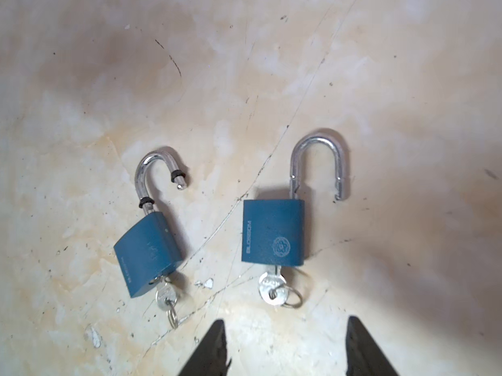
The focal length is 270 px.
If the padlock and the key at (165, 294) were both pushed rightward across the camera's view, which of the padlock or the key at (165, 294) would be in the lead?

the padlock

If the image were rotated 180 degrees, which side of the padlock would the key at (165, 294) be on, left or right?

right

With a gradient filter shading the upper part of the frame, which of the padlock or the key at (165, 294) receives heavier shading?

the padlock

